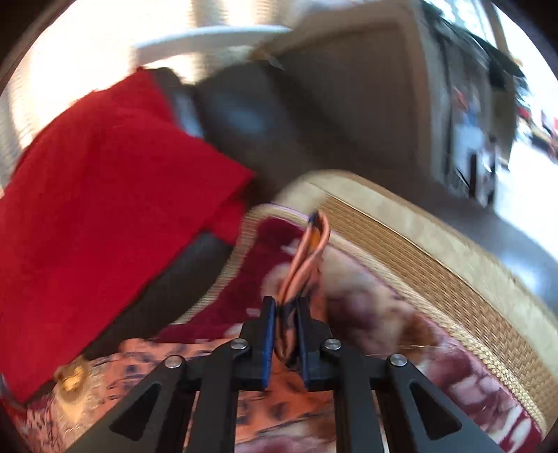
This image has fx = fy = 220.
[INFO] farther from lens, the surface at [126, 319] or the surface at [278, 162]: the surface at [278, 162]
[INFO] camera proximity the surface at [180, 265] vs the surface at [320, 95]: the surface at [180, 265]
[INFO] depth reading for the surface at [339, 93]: 40.1 centimetres
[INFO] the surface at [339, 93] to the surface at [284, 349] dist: 53.0 centimetres
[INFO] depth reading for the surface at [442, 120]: 28.9 centimetres
